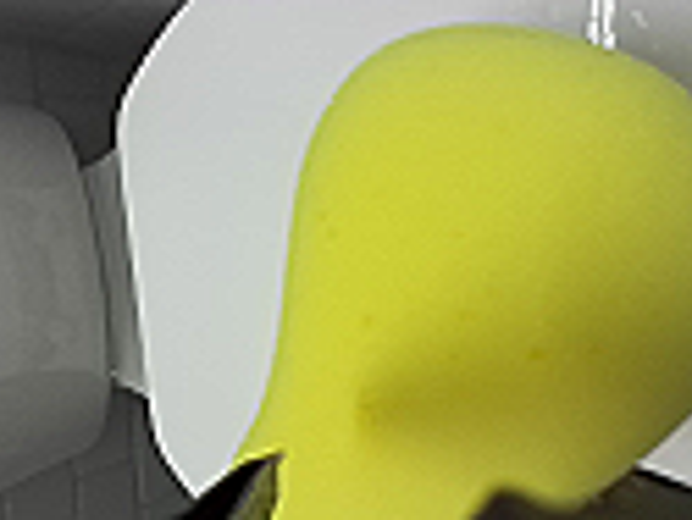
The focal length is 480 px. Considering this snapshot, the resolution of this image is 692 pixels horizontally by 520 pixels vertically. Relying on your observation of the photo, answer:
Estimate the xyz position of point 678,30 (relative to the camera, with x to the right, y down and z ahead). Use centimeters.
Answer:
(9.1, -6.3, 13.1)

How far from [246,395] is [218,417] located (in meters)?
0.034

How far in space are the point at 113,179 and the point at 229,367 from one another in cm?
24.1

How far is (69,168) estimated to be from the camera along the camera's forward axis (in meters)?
0.456

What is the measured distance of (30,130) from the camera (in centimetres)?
45.0

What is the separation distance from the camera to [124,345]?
0.474 m

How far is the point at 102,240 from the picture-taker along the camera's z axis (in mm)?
465

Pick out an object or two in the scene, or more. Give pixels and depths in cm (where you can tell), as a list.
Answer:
- sponge (523,262)
- white lid (218,207): 28.2 cm

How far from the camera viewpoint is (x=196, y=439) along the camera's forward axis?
0.330 metres

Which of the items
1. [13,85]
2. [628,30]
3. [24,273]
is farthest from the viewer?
[13,85]

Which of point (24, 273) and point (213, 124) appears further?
point (24, 273)

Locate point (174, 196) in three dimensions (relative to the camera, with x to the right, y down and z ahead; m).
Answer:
(-0.109, -0.041, 0.310)

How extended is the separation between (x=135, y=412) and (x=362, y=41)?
64.2 cm

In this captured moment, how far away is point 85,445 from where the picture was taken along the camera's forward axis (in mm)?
496

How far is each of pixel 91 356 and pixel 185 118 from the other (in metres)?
0.287

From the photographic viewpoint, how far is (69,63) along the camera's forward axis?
59.2cm

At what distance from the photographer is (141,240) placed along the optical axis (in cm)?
34.4

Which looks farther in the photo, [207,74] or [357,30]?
[207,74]
